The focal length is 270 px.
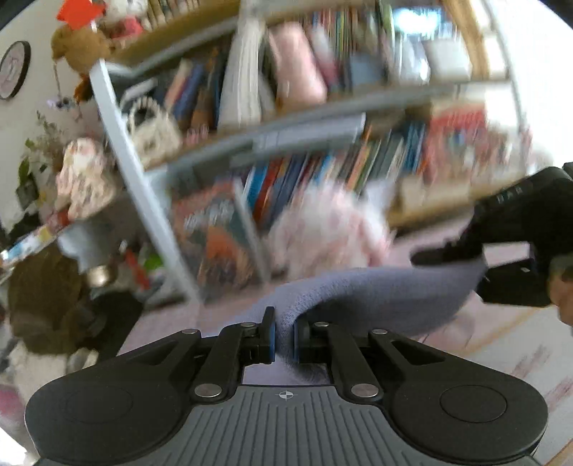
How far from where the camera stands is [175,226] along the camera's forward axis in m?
0.552

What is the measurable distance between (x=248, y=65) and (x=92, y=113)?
1.828ft

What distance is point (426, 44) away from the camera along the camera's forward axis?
38.1 cm

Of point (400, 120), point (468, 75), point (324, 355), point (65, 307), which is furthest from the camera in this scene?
point (400, 120)

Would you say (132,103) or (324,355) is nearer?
(324,355)

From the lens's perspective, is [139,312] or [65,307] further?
[139,312]

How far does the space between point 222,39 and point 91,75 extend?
31.8 centimetres

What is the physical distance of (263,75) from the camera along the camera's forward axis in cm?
44.5

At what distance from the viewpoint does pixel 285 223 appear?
51.5 cm

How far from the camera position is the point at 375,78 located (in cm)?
43.0

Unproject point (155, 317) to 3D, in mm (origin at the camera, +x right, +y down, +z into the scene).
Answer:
(-336, 179, 609)

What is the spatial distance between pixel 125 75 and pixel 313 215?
579 mm

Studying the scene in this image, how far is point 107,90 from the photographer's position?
15.92 inches

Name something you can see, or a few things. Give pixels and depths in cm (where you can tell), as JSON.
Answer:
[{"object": "bookshelf", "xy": [286, 136], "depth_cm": 45.4}, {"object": "pale pink patterned bedding", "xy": [501, 344], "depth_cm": 23.9}, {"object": "lavender knit garment", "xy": [376, 297]}]

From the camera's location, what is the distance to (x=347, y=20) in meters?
0.410

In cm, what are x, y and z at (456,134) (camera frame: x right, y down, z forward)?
(42.4, -28.3, 53.1)

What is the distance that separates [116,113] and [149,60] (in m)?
0.188

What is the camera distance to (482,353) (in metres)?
0.245
